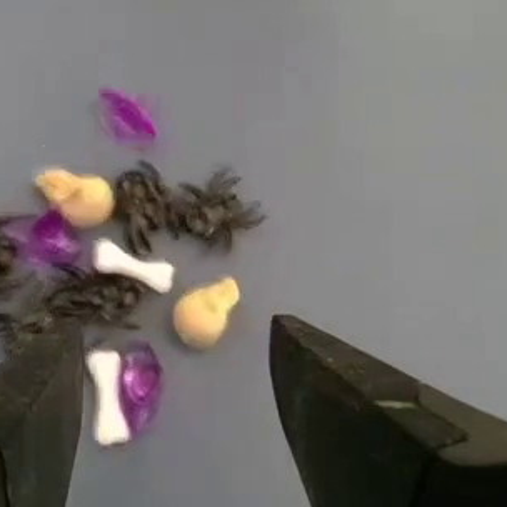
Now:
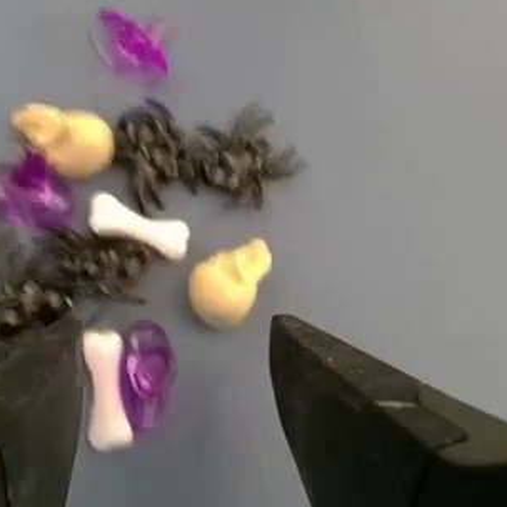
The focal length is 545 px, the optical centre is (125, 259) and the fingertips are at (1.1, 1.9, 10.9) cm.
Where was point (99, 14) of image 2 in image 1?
[100, 92]
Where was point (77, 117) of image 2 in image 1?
[85, 179]
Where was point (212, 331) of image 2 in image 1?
[193, 351]
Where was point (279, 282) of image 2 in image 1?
[246, 312]
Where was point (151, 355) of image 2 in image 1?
[145, 370]
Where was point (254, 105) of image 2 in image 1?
[226, 169]
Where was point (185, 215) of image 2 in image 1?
[170, 257]
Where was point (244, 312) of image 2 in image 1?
[217, 337]
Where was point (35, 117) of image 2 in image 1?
[53, 179]
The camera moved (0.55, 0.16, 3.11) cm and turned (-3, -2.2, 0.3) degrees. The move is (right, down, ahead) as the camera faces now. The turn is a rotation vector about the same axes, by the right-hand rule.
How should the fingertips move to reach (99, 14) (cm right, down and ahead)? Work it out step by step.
In image 1: (100, 92)
Lens distortion: small
Without the rotation = (100, 92) rotated by (3, 2.2, -0.3) degrees = (120, 61)
Shift in y = 61 - 14 = 47 px
Pixels from centre = 61 - 259 = -198 px
Depth = (focal length * move down - pixels from centre * move ahead) / shift = (545 * 0.16 - (-198) * 3.11) / 47 = (87.2 - (-615.78)) / 47 = 702.98 / 47 = 15.0 cm
Right of the camera = (x - centre x) * depth / focal length = (99 - 125) * 15.0 / 545 = -0.7 cm
Down from the camera = (y - centre y) * depth / focal length = (14 - 259) * 15.0 / 545 = -6.7 cm
Offset = (right, down, depth) - fingertips = (-0.7, -6.7, 15.0) - (1.1, 1.9, 10.9) = (-1.8, -8.6, 4.1) cm
Between the fingers? no
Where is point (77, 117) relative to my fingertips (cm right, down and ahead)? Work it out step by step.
In image 1: (85, 179)
Lens distortion: small
Without the rotation = (85, 179) rotated by (3, 2.2, -0.3) degrees = (105, 150)
Shift in y = 150 - 117 = 33 px
Pixels from centre = 150 - 259 = -109 px
Depth = (focal length * move down - pixels from centre * move ahead) / shift = (545 * 0.16 - (-109) * 3.11) / 33 = (87.2 - (-338.99)) / 33 = 426.19 / 33 = 12.9 cm
Right of the camera = (x - centre x) * depth / focal length = (77 - 125) * 12.9 / 545 = -1.1 cm
Down from the camera = (y - centre y) * depth / focal length = (117 - 259) * 12.9 / 545 = -3.4 cm
Offset = (right, down, depth) - fingertips = (-1.1, -3.4, 12.9) - (1.1, 1.9, 10.9) = (-2.2, -5.3, 2.0) cm
Between the fingers? no
